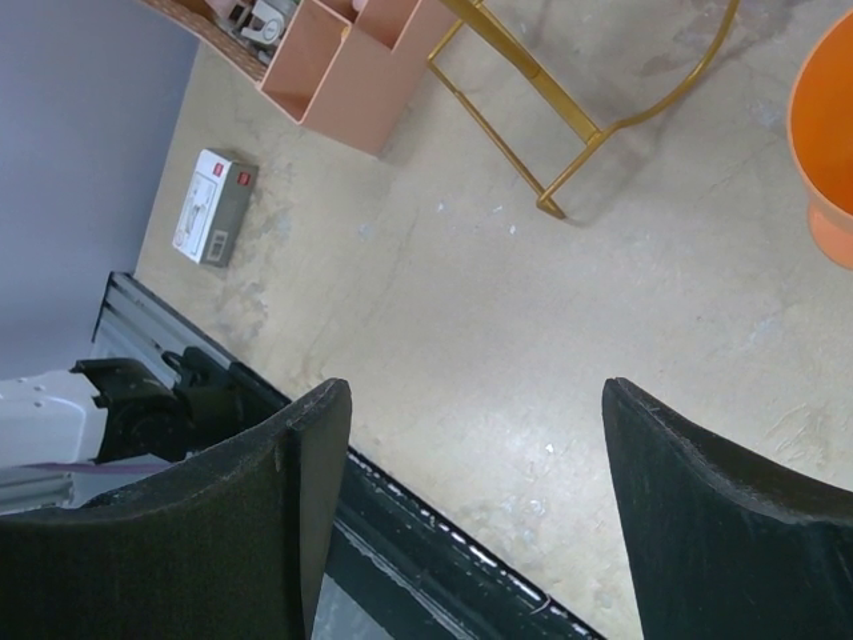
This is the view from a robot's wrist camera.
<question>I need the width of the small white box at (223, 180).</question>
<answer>2.4 in</answer>
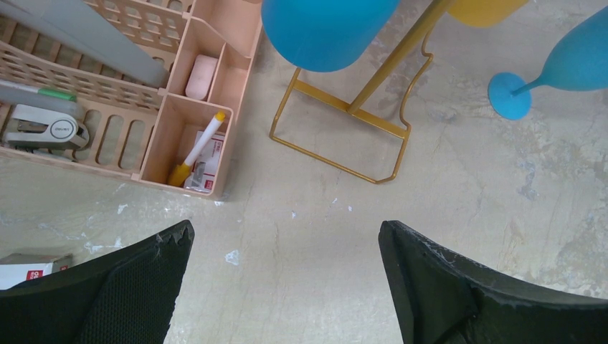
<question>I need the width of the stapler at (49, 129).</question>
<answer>1.5 in</answer>
